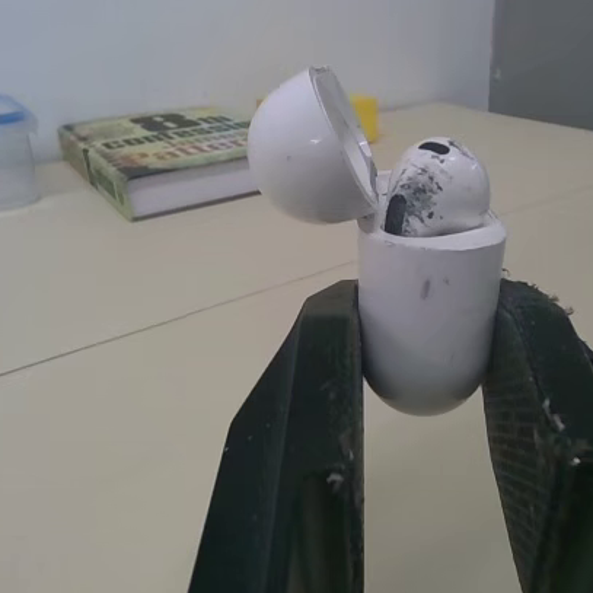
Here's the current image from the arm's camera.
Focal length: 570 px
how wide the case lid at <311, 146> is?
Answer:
1.6 cm
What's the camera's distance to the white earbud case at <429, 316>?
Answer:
7.5 cm
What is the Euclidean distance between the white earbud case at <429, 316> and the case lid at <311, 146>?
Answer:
2.7 cm
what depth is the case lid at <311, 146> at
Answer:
7.1 cm
